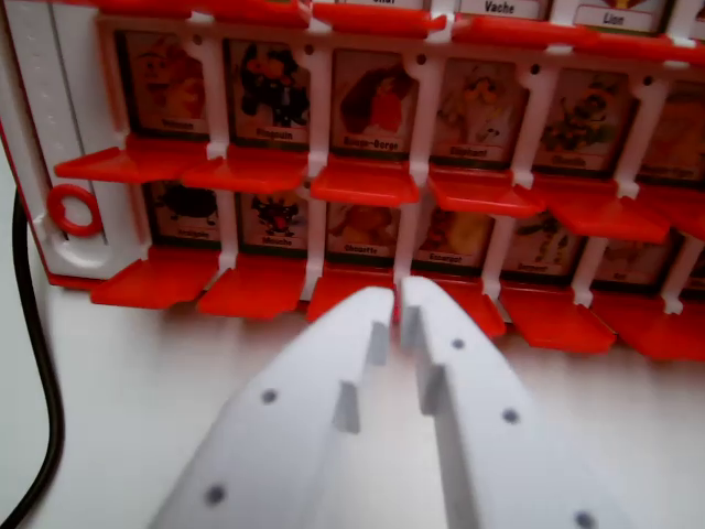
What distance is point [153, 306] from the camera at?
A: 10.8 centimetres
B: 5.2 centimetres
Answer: A
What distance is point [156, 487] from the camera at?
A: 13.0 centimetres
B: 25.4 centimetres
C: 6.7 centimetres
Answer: A
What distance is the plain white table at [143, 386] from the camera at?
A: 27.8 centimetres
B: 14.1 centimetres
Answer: B
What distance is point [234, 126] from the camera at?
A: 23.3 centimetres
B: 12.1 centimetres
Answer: B
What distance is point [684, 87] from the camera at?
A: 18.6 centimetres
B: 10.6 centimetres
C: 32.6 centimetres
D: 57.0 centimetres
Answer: B
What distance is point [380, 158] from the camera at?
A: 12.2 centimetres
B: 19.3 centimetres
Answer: A
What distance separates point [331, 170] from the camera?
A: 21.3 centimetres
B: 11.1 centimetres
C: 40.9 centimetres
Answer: B
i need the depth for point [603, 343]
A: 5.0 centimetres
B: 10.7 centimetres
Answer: B
